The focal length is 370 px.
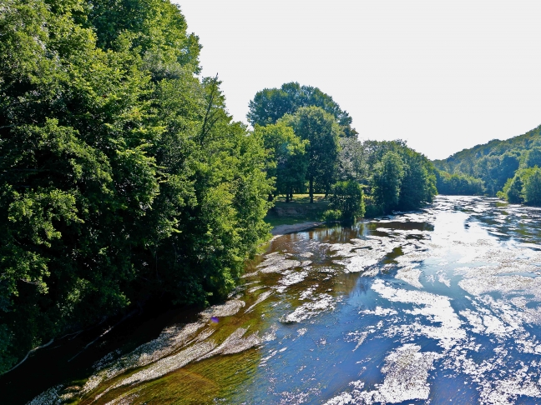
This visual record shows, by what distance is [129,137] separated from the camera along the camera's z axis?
16381 mm

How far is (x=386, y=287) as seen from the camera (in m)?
24.5

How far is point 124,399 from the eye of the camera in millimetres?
11940

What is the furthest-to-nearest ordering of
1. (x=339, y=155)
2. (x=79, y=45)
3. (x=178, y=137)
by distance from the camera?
(x=339, y=155), (x=178, y=137), (x=79, y=45)

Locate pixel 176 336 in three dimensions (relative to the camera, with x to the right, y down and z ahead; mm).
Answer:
(-4381, 6244, 17017)

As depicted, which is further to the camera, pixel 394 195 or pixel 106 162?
pixel 394 195

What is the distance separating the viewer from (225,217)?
2207cm

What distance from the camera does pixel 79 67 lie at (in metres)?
14.8

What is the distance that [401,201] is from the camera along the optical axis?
79.5 meters

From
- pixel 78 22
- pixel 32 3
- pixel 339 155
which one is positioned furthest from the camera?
pixel 339 155

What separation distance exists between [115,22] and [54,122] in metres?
19.8

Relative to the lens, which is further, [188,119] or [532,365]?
[188,119]

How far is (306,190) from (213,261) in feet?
198

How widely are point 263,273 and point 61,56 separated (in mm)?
19074

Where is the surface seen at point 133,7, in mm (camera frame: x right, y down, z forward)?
(-10889, -15542, 29016)

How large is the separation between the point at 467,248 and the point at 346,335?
80.9 feet

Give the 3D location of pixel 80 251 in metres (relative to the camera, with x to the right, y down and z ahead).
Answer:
(-7.49, 1.93, 14.28)

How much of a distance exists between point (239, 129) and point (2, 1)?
2122 cm

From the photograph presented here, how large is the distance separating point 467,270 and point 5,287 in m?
29.0

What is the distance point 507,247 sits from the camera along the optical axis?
3610cm

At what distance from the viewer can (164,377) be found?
13.3 m

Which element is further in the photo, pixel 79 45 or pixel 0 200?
pixel 79 45

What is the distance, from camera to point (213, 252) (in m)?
21.0
